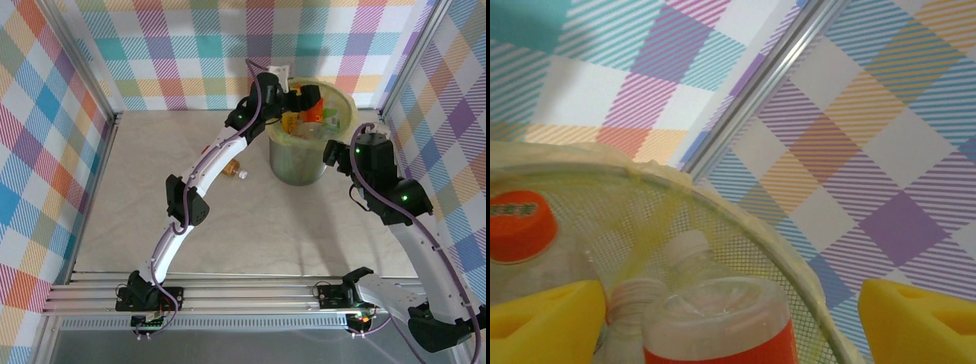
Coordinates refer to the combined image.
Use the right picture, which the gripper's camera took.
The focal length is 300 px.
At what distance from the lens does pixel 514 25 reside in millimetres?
243

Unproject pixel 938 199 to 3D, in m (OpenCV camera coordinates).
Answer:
(0.305, 0.024, 0.429)

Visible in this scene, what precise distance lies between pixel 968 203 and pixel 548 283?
1.638 ft

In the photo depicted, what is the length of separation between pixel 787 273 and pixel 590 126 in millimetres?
306

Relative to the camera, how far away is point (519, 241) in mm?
130

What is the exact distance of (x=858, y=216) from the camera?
491 millimetres

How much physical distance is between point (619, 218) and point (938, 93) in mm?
453

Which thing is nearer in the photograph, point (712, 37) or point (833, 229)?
point (712, 37)

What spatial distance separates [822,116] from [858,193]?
0.142 metres

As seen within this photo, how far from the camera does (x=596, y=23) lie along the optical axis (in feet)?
0.931

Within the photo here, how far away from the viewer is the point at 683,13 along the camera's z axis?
1.105ft

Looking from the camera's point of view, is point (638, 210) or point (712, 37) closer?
point (638, 210)

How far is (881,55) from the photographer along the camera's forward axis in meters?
0.450

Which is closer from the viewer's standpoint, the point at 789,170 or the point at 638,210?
the point at 638,210

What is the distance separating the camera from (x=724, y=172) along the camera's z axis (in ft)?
2.052

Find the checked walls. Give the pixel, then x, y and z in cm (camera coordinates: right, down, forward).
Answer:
[854, 136], at (20.5, -7.5, 48.1)

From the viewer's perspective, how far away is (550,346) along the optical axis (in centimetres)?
6.6

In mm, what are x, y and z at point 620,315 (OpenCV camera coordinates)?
(-69, 84, 188)
